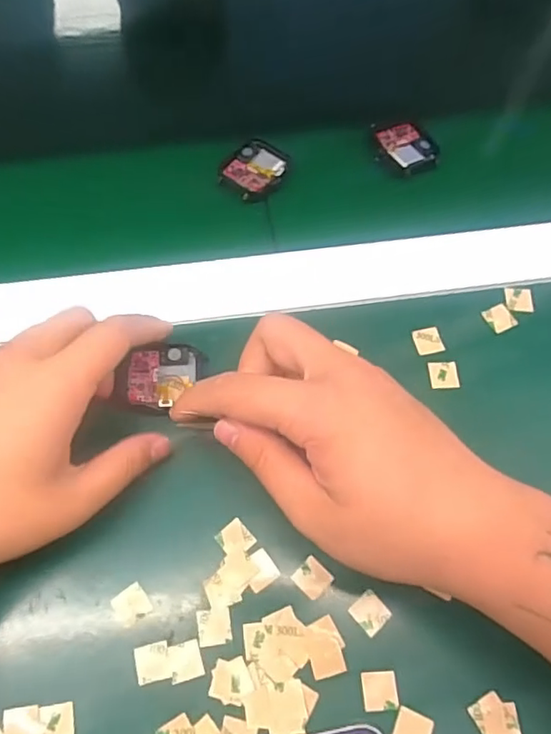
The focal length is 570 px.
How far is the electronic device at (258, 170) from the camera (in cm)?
37.4
